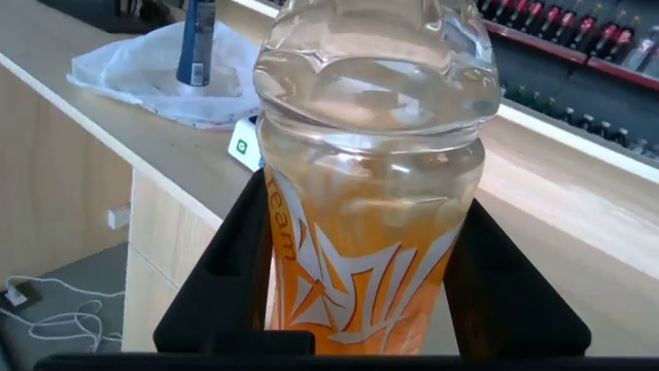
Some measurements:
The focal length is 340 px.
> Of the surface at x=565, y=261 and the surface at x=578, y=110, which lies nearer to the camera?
surface at x=565, y=261
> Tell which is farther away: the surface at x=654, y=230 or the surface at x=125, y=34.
surface at x=125, y=34
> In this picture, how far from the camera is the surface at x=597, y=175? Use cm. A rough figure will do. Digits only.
55
